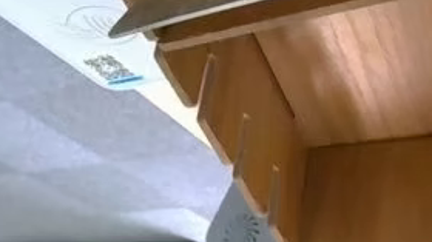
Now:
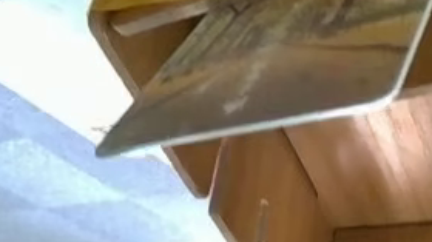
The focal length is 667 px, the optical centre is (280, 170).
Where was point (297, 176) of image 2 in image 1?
[275, 98]
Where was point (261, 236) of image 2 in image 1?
[243, 146]
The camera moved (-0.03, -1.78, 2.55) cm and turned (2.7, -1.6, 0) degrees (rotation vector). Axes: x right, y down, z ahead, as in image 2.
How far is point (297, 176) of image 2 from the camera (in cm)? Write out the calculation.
Match in image 1: (275, 98)
Lens distortion: small
With the camera's turn undone = (275, 98) rotated by (-2.7, 1.6, 0) degrees = (294, 130)
Shift in y = 130 - 176 = -46 px
Pixels from centre = 130 - 170 = -40 px
Depth = (focal length · move down - pixels from centre · move ahead) / shift = (667 · (-1.78) - (-40) · 2.55) / (-46) = (-1187.26 - (-102)) / (-46) = -1085.26 / (-46) = 23.6 cm
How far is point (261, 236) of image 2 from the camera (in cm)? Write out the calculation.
Match in image 1: (243, 146)
Lens distortion: small
With the camera's turn undone = (243, 146) rotated by (-2.7, 1.6, 0) degrees = (262, 177)
Shift in y = 177 - 236 = -59 px
Pixels from centre = 177 - 170 = 7 px
Depth = (focal length · move down - pixels from centre · move ahead) / shift = (667 · (-1.78) - 7 · 2.55) / (-59) = (-1187.26 - 17.85) / (-59) = -1205.11 / (-59) = 20.4 cm
